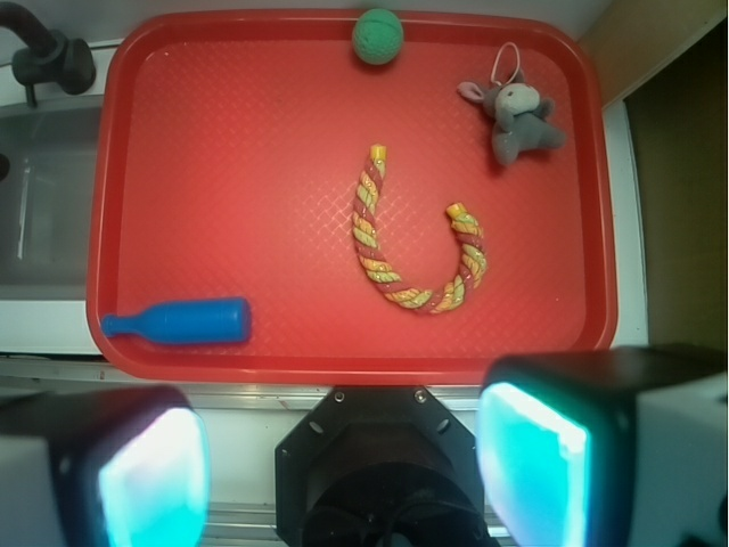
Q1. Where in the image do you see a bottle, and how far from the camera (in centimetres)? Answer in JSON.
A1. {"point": [182, 321], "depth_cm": 26.3}

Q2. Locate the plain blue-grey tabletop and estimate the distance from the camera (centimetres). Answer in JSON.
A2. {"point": null, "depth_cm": null}

